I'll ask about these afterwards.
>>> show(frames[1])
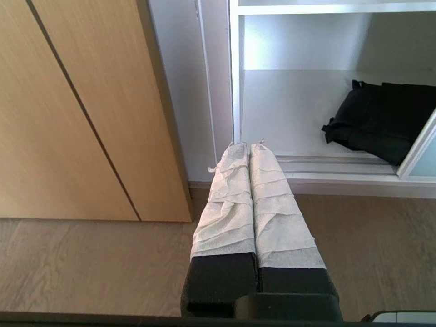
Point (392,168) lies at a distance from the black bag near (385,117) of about 15.9 cm.
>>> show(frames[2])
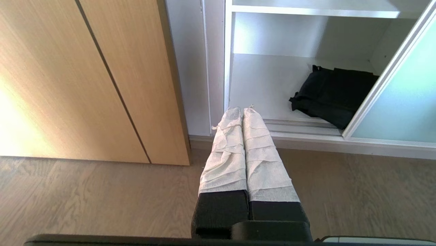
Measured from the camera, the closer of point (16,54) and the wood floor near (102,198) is point (16,54).
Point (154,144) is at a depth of 77.0 cm.
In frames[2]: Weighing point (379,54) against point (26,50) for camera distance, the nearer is point (26,50).
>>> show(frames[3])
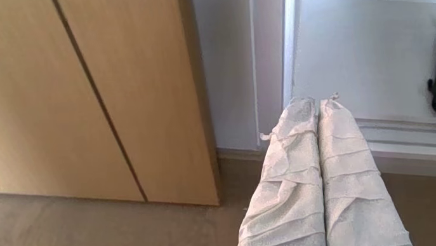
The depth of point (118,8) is 53.0 cm.
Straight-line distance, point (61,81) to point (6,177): 35.6 cm.
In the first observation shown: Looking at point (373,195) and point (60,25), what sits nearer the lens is point (60,25).
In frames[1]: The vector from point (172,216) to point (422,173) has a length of 72.9 cm.
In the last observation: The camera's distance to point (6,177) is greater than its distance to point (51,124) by 16.1 cm.
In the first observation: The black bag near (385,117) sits 91.3 cm from the camera.
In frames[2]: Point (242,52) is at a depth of 126.1 cm.
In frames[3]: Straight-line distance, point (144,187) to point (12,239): 30.1 cm.
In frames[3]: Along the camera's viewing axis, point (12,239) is 90.4 cm out.
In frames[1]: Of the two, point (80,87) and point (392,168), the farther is point (392,168).
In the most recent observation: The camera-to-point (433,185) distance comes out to 86.3 cm.
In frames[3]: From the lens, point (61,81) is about 64.6 cm away.
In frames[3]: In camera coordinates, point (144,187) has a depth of 85.1 cm.
